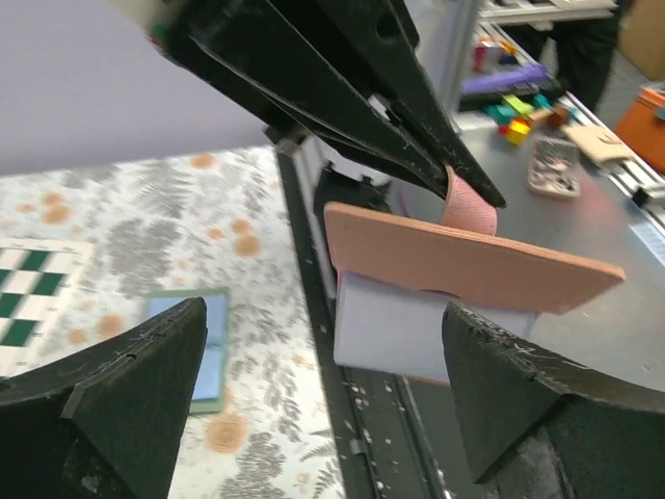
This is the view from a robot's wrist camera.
<question>From the camera, how far is point 487,24?</question>
<answer>112.4 cm</answer>
<question>Say how far point 95,216 is from point 258,417.</question>
<answer>40.8 cm</answer>
<question>Please give distance of point 382,120 from point 487,24.</question>
<answer>116.7 cm</answer>
